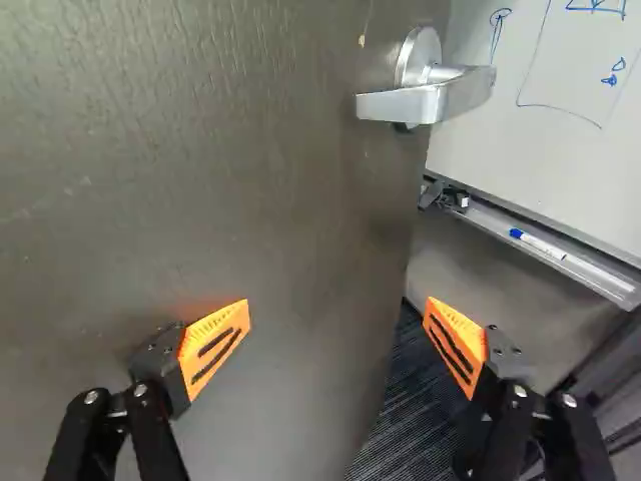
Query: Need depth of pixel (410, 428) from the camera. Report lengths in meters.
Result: 0.855 meters
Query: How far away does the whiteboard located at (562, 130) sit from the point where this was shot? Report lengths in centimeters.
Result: 46.9 centimeters
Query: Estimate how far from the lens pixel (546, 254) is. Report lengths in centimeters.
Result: 52.4 centimeters
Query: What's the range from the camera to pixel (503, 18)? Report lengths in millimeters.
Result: 491 millimeters
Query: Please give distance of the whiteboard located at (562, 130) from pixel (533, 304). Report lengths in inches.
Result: 19.4 inches
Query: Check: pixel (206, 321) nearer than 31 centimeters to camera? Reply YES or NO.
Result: YES
